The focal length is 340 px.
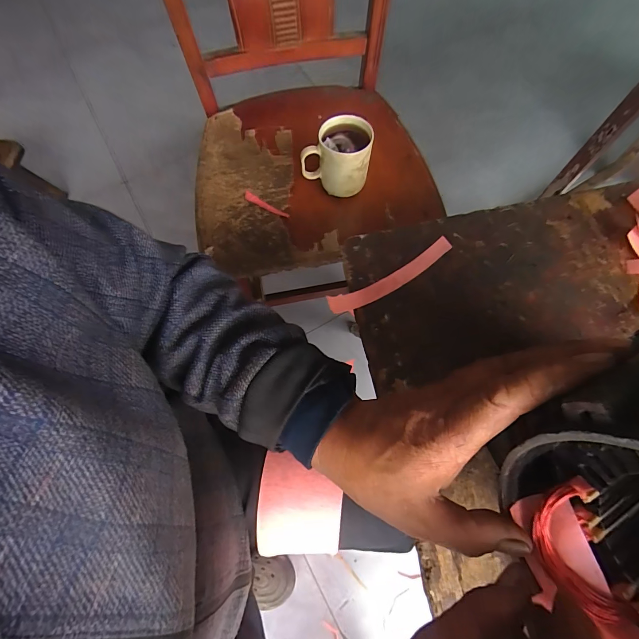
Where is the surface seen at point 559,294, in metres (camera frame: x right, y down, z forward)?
(0.243, -0.025, 0.341)

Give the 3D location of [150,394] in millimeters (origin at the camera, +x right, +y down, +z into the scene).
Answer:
(-116, 51, 230)

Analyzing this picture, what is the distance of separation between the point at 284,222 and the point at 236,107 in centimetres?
31.4

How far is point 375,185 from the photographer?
61.3 cm

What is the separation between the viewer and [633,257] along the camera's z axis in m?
0.349

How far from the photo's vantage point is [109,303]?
0.235 metres

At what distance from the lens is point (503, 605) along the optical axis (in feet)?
0.563

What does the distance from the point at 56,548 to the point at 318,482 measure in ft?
0.833

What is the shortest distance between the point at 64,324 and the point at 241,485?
275 mm

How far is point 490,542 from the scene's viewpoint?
187mm

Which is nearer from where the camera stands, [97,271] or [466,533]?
[466,533]

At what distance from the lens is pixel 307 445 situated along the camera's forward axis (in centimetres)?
23.6

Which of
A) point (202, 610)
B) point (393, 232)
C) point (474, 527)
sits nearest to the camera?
point (474, 527)

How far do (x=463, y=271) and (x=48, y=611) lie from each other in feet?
1.270

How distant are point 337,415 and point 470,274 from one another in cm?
21.8

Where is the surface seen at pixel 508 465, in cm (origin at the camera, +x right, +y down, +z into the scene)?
(10.2, 7.9, 18.2)

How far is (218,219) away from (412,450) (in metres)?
0.527

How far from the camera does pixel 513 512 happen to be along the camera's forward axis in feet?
0.655

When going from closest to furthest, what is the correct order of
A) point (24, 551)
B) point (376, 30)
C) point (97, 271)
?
point (24, 551) → point (97, 271) → point (376, 30)

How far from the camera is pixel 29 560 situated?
0.154 m

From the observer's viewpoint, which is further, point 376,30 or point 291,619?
point 291,619

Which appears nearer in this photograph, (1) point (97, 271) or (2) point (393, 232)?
(1) point (97, 271)

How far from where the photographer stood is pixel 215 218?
59.6cm
